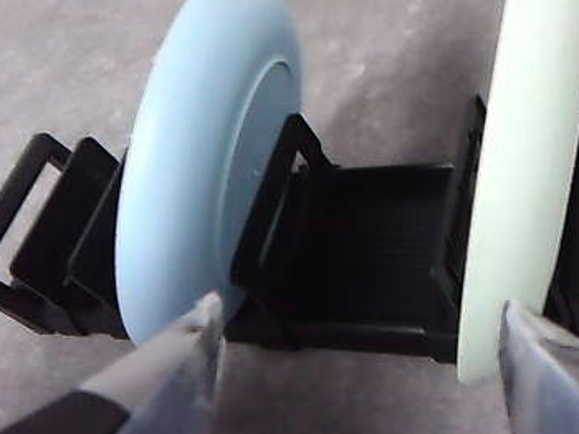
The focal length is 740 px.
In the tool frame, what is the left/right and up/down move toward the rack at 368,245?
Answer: 0.004 meters to the right / 0.122 meters down
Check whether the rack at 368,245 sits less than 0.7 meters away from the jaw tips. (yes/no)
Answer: Yes
